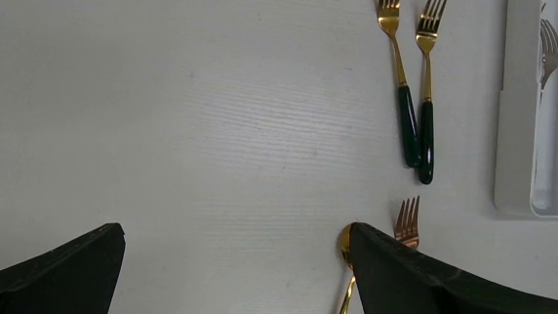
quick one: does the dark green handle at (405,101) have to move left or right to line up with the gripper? Left.
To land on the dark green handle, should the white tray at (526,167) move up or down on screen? Up.
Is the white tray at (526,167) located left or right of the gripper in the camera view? Right.
